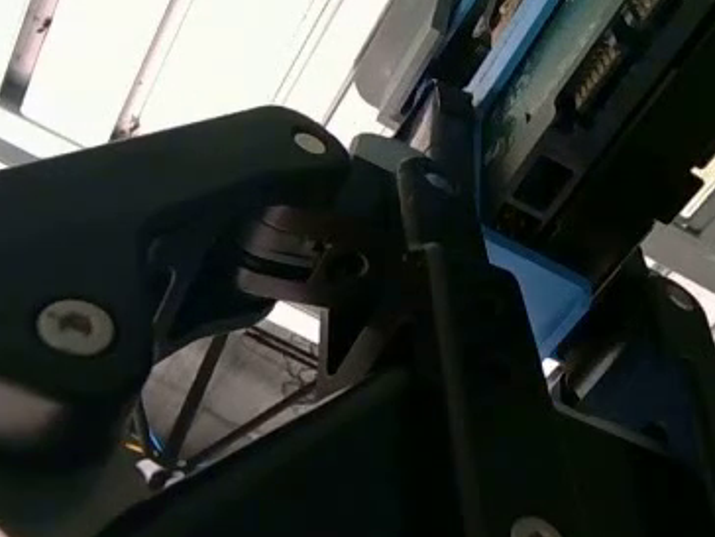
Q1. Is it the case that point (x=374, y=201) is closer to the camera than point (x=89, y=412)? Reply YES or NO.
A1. NO

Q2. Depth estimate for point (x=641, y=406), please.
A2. 10.4 cm or so.

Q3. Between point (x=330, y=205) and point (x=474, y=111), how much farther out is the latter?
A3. Approximately 3.7 cm.

